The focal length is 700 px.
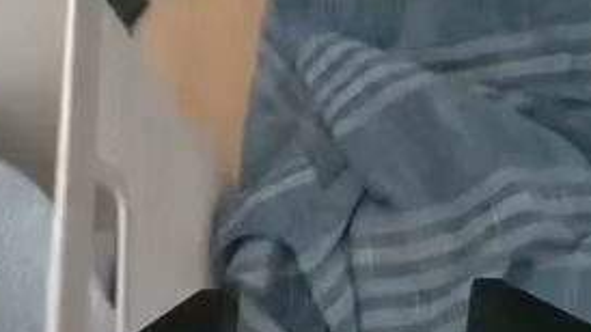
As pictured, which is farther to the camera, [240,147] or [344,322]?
[240,147]

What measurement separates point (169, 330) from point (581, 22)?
0.36 meters

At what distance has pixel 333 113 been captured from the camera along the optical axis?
388 mm

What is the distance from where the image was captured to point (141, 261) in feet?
0.97

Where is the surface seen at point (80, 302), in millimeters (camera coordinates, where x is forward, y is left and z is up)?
(236, 74, -47)

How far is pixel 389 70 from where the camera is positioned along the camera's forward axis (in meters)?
0.37

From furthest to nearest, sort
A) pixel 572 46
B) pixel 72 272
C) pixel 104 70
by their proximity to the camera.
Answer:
pixel 572 46 → pixel 104 70 → pixel 72 272

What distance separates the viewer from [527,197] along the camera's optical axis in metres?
0.34

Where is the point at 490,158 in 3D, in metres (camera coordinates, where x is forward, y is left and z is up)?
(0.345, -0.095, 0.003)

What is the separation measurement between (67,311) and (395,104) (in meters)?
0.20

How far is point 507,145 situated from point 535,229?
1.68 inches

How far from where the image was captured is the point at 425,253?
34.4 cm

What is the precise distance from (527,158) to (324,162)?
101 mm

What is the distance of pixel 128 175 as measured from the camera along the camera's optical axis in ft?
0.99

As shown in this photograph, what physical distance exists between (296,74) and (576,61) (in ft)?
0.52

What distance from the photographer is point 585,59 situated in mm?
383

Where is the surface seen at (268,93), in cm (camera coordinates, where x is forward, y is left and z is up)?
(44.5, 1.7, 4.5)

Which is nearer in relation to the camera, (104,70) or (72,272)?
(72,272)

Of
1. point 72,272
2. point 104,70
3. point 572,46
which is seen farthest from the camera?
point 572,46

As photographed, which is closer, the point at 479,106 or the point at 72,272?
the point at 72,272

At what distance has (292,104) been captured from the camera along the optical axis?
1.403 ft

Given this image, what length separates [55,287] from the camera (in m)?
0.22

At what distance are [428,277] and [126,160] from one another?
0.508ft
